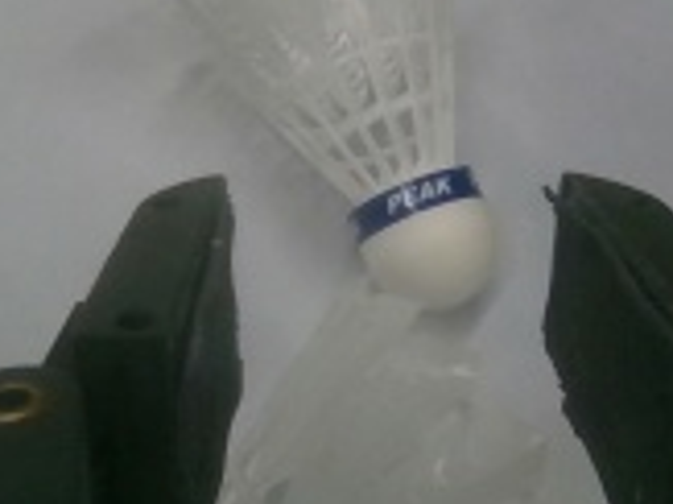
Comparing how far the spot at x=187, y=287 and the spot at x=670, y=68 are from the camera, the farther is the spot at x=670, y=68.
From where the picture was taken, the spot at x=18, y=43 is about 7.8in away.
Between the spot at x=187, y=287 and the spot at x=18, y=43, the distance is 5.5in.
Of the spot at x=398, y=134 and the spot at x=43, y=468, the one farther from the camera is the spot at x=398, y=134.
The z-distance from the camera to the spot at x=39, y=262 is 6.7in.
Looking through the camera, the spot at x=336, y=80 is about 6.4in away.
